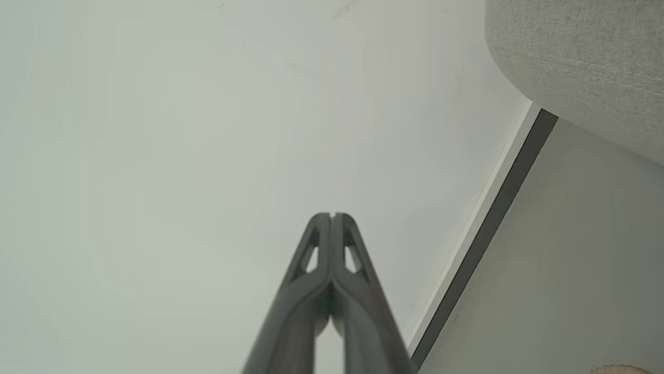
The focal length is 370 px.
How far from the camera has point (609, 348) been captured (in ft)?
1.62

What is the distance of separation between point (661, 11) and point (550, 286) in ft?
1.82

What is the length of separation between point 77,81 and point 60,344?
613 millimetres

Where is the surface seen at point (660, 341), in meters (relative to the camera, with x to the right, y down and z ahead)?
(0.411, 0.193, 0.434)

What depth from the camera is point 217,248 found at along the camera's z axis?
2.429 feet

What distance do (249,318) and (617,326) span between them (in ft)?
2.25

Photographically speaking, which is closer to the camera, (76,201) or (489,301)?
(76,201)

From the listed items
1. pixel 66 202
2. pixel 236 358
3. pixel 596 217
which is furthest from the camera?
pixel 236 358

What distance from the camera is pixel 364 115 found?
2.126 feet

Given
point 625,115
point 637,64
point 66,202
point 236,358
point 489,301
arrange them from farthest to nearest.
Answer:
1. point 236,358
2. point 489,301
3. point 66,202
4. point 625,115
5. point 637,64

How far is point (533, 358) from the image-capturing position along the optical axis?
2.031 feet

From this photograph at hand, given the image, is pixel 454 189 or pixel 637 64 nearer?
pixel 637 64

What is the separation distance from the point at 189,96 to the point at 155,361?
650 mm

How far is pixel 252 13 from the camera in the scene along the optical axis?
0.56 metres

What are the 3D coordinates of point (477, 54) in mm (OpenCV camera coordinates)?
(242, -222, 619)

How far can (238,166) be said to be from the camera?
669 millimetres

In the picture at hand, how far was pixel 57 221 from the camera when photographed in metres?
0.68

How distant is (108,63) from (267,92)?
0.24 meters

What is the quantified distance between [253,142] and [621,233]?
59.0 centimetres

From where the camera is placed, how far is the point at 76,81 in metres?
0.58

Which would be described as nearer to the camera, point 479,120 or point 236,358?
point 479,120

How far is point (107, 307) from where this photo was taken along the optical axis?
2.566 ft

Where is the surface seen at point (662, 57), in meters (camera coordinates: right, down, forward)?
(0.169, -0.067, 0.184)
